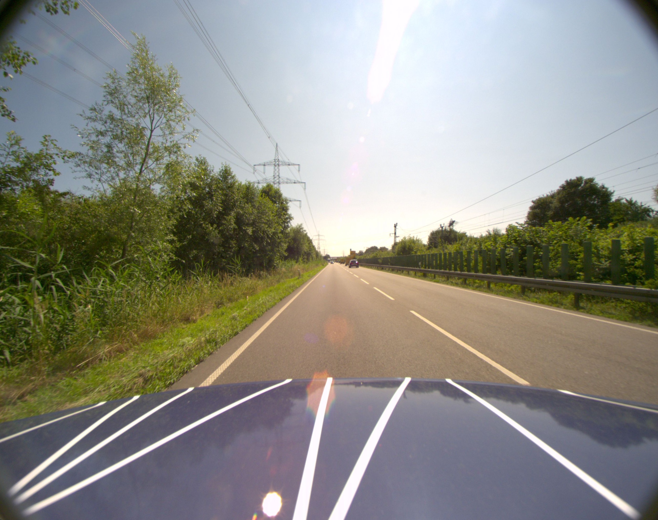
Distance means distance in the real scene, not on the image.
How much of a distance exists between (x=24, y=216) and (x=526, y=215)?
199 feet

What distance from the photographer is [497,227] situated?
57.4 meters

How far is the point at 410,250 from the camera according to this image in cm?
3180

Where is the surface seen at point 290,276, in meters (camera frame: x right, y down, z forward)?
(-3.67, 1.30, 21.14)

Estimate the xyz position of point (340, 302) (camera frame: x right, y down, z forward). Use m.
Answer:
(0.40, 1.59, 9.28)

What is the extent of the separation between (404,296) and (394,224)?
5571cm

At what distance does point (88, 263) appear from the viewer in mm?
6927

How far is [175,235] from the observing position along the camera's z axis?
1205 cm

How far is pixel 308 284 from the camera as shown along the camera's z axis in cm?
1623

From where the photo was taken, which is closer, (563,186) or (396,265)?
(396,265)

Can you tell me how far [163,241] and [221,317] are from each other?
16.4 feet

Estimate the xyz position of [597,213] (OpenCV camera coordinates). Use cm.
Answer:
(4020, -741, 3480)

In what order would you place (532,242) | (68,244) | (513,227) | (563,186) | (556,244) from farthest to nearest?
1. (563,186)
2. (513,227)
3. (532,242)
4. (556,244)
5. (68,244)

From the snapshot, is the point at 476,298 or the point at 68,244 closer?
the point at 68,244

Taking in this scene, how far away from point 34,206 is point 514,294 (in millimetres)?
15361

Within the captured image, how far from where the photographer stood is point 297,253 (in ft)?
128

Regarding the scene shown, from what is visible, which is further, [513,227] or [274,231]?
[274,231]

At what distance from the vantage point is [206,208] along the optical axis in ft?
41.8

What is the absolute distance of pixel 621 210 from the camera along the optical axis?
31.8 metres

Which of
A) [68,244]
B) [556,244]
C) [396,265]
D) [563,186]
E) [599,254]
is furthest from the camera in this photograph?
[563,186]

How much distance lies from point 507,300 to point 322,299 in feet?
23.1

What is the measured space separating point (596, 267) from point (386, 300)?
8293 mm

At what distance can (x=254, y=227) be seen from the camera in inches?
671
